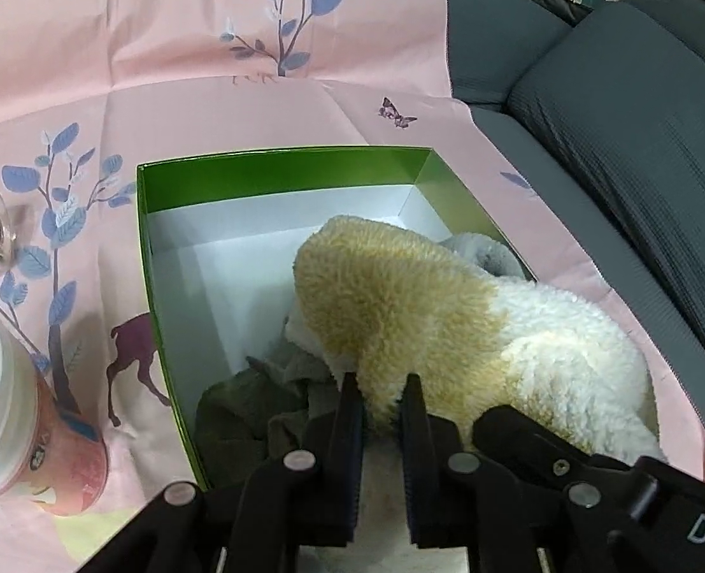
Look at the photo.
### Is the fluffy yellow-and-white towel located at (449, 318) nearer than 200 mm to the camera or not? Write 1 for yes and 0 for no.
1

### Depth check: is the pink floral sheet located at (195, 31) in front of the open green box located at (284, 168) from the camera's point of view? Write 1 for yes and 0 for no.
0

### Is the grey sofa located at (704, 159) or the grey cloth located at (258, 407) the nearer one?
The grey cloth

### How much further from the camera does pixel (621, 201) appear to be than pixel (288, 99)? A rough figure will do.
71 mm

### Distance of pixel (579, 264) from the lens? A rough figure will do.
377 mm

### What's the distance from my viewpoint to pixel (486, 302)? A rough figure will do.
112 mm

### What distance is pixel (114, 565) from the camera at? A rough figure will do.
46 mm

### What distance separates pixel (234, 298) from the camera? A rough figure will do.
226 mm

